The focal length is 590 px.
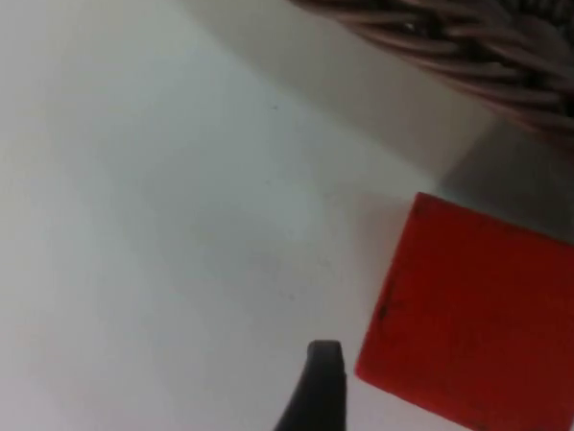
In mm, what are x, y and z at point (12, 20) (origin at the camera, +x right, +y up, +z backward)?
(-104, 74, -228)

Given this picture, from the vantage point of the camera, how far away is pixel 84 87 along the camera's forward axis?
220 mm

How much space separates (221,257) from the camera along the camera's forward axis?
0.20 metres

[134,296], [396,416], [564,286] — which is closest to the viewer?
[564,286]

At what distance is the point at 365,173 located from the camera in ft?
0.63

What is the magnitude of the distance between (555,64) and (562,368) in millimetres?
65

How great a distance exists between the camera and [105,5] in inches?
8.62

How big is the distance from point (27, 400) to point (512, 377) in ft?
0.57

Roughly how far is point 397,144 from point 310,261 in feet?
0.16

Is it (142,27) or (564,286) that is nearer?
(564,286)

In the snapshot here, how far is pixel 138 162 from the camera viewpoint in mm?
213

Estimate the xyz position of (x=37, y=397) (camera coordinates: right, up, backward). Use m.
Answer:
(-0.092, -0.067, -0.219)

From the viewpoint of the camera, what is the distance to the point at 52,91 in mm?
223

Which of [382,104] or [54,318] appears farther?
[54,318]

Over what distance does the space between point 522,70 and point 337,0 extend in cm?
4.3

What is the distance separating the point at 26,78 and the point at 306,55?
0.355 feet

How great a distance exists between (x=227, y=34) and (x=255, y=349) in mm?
109

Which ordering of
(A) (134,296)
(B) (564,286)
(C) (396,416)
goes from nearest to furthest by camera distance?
(B) (564,286)
(C) (396,416)
(A) (134,296)

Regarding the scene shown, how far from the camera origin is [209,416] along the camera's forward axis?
202mm

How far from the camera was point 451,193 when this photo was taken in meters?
0.18

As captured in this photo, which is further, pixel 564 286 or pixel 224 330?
pixel 224 330

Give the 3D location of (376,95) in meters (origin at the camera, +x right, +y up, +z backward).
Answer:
(0.029, 0.039, -0.193)

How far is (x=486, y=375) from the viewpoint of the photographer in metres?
0.13
